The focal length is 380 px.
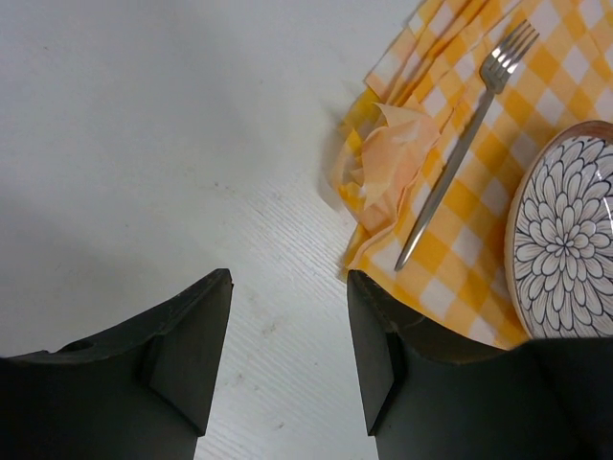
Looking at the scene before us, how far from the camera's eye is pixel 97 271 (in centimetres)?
20.0

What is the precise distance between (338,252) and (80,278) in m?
0.15

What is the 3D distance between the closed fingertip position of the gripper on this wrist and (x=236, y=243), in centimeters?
8.8

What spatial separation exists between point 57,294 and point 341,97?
0.678 ft

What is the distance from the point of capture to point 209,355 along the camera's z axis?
116 mm

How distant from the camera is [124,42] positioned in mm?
204

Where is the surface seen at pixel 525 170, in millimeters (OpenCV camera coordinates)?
(180, -54, 309)

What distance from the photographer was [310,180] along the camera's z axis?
24.7 centimetres

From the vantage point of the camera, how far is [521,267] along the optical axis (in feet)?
1.01

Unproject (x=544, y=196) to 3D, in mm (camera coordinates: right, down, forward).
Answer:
(201, -33, 317)

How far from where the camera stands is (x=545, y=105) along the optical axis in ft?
1.03

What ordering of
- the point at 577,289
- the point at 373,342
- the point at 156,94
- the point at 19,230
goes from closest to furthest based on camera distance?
1. the point at 373,342
2. the point at 19,230
3. the point at 156,94
4. the point at 577,289

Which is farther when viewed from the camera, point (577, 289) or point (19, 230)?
point (577, 289)

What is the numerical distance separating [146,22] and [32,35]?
56 millimetres

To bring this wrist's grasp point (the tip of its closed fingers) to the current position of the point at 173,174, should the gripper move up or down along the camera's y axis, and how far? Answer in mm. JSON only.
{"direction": "up", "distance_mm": 51}

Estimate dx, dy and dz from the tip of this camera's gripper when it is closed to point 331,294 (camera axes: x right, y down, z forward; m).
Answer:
(0.021, 0.024, 0.104)

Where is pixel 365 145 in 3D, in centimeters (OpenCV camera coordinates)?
(3.6, -5.8, 24.0)

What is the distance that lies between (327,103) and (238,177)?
0.08 metres

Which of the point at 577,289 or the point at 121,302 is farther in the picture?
the point at 577,289

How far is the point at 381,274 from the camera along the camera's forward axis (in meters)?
0.27

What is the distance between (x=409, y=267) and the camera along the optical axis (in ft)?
0.90

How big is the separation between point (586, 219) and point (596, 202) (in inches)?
0.80

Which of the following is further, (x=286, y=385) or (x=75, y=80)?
(x=286, y=385)

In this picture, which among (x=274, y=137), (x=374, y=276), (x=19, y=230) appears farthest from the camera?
(x=374, y=276)

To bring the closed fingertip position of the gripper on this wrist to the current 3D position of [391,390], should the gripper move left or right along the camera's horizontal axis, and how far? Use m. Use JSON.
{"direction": "right", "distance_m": 0.023}

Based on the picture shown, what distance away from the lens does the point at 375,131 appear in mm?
239

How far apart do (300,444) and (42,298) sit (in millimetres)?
177
